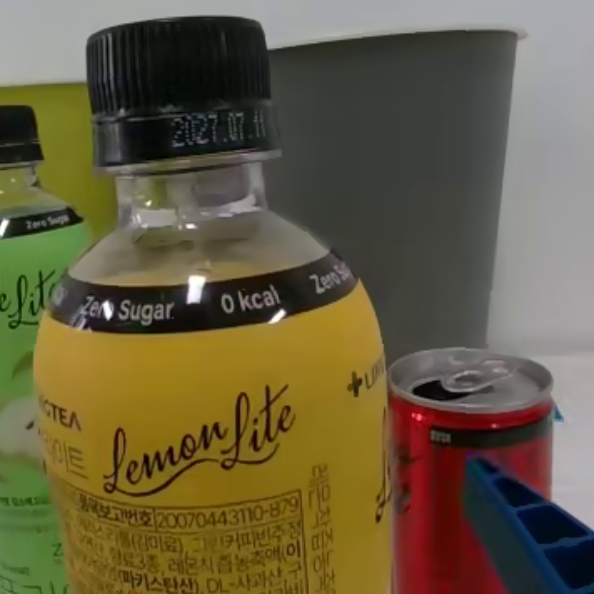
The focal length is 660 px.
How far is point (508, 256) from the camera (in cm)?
50.8
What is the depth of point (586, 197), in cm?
48.2
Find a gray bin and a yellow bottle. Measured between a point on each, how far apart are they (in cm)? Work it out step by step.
Gray bin: pixel (407, 162), depth ≈ 32.3 cm
Yellow bottle: pixel (212, 417), depth ≈ 9.1 cm
Offset across the image ≈ 12.4 cm
Depth offset = 32.3 - 9.1 = 23.2 cm
Total distance = √(offset across the image² + depth offset²) = √(12.4² + 23.2²) = 26.3 cm
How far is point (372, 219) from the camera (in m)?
0.332
